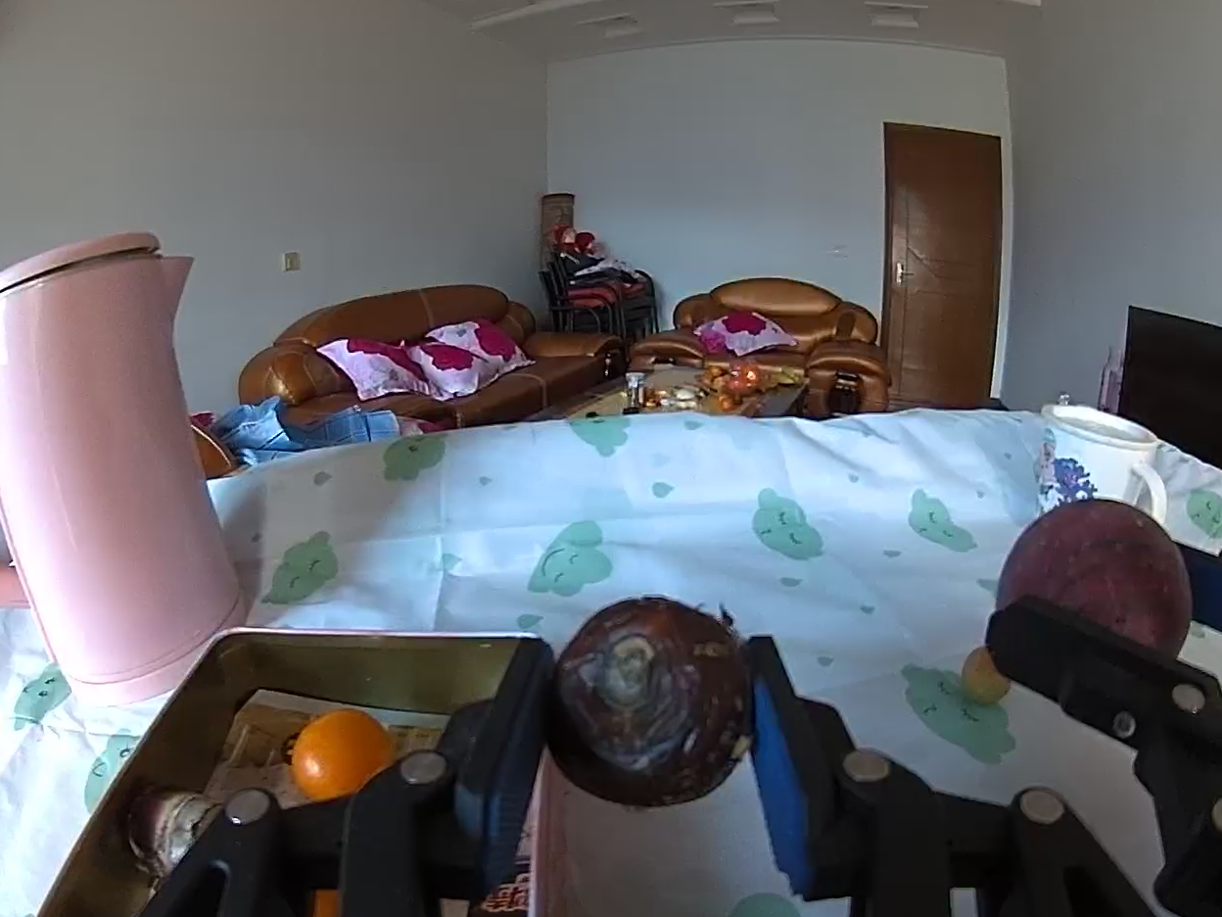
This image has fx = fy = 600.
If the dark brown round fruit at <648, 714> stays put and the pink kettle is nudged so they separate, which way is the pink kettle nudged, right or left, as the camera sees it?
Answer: left
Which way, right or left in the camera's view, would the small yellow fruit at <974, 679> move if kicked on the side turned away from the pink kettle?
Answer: left
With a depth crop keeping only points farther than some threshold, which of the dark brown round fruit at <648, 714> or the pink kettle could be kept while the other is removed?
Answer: the pink kettle
